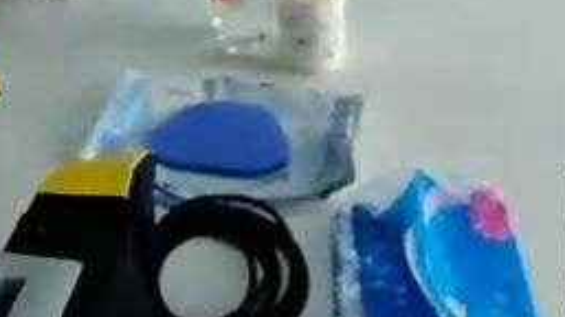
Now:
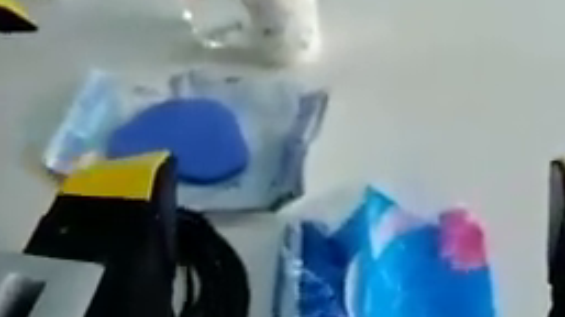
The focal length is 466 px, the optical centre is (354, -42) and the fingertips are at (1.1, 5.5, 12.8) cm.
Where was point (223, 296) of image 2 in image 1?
[283, 274]
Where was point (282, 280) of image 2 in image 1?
[337, 258]
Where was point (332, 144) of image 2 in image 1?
[370, 142]
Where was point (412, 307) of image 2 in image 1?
[457, 269]
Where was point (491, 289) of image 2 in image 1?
[518, 257]
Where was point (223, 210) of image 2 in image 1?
[275, 198]
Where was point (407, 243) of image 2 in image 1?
[446, 217]
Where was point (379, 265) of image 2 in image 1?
[429, 234]
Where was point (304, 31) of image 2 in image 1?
[332, 43]
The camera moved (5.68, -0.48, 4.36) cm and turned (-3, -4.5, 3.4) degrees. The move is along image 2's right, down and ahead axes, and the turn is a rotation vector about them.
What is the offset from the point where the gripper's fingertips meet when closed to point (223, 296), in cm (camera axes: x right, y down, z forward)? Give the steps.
Match in image 1: (283, 274)
Lens distortion: too large to triangulate
Depth by eye ≈ 18.7 cm
Right of the camera ≈ -6.8 cm
Down from the camera ≈ 17.4 cm
From the fingertips = (right, down, depth) - fingertips = (-6.8, 17.4, 18.7) - (1.1, 5.5, 12.8) = (-7.9, 11.9, 5.9) cm
Between the fingers? no
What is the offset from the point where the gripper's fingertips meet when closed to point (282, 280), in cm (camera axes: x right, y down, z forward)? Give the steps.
Match in image 1: (337, 258)
Lens distortion: too large to triangulate
Depth by eye ≈ 19.9 cm
Right of the camera ≈ -3.8 cm
Down from the camera ≈ 16.8 cm
From the fingertips = (right, down, depth) - fingertips = (-3.8, 16.8, 19.9) - (1.1, 5.5, 12.8) = (-4.9, 11.3, 7.1) cm
Between the fingers? no
